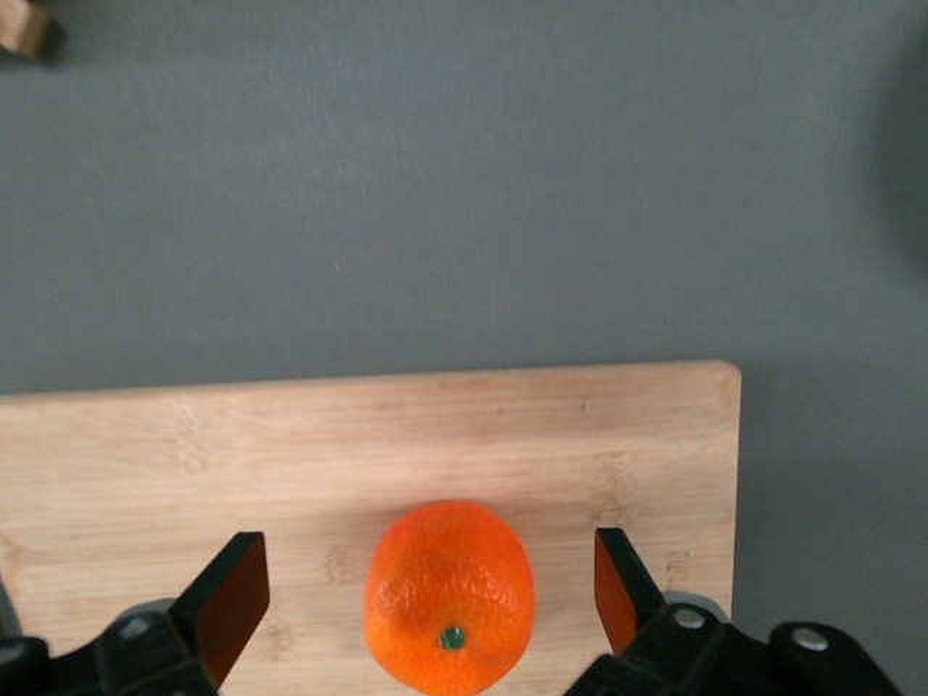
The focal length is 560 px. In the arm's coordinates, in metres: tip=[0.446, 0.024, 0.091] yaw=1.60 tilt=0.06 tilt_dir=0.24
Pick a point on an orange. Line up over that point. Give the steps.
Orange: pixel (450, 593)
Spot straight below the gripper: (442, 470)
Gap right in the picture: about 0.004 m
Gap up in the picture: about -0.027 m
Picture right, in the arm's axes = (cos(yaw), sin(yaw)) = (cos(1.60), sin(1.60)) = (-0.029, 1.000)
Picture up, in the arm's axes = (-sin(yaw), cos(yaw)) = (-1.000, -0.029)
Move = gap right * picture right + gap up * picture up = 0.004 * (-0.029, 1.000) + (-0.027) * (-1.000, -0.029) = (0.027, 0.005) m
Goal = tip + move = (0.446, 0.024) + (0.027, 0.005) = (0.473, 0.029) m
Length of the move = sqrt(0.027^2 + 0.005^2) = 0.027 m
Already lined up (within 0.02 m)? 0.027 >= 0.02, so no
